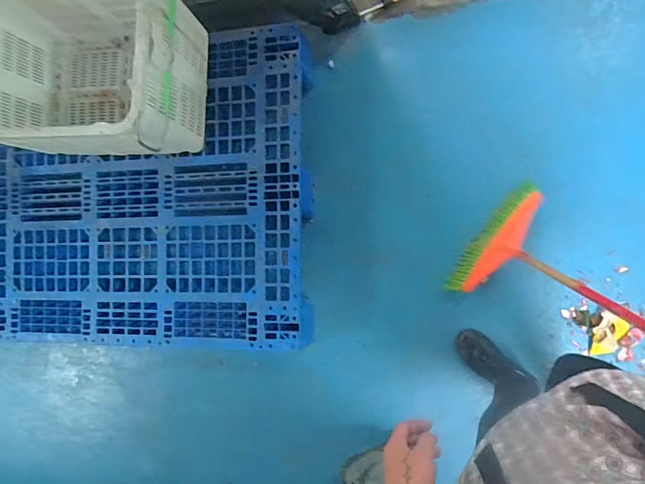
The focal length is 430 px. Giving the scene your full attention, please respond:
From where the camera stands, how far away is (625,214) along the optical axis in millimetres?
1189

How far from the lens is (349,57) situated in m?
1.439

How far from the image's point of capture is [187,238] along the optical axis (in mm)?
1419

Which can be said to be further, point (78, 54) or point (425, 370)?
point (78, 54)

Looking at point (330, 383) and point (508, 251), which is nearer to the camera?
point (508, 251)

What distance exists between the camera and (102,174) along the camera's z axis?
1474mm

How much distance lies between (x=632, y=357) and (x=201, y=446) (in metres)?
1.407

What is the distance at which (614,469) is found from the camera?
411 mm

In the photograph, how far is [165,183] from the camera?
1425 millimetres

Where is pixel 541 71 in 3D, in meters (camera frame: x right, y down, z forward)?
(0.670, -0.517, 1.296)

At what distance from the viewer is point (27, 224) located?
1.534 m

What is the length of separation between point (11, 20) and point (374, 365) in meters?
1.512

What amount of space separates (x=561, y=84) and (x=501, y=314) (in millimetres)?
719

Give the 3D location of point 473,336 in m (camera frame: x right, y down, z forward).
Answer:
(0.448, 0.280, 1.234)

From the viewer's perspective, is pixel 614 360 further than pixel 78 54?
No

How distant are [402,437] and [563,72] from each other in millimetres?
1224

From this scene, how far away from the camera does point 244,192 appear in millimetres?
1354

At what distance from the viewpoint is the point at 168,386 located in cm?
152.4

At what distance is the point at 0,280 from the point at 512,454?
5.404 ft

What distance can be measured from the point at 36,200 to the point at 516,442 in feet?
5.237

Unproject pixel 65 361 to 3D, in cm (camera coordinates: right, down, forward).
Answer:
(-93.1, 44.1, 164.5)

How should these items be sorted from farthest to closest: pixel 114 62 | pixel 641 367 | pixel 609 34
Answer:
1. pixel 114 62
2. pixel 609 34
3. pixel 641 367

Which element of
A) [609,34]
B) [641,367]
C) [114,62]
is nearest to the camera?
[641,367]
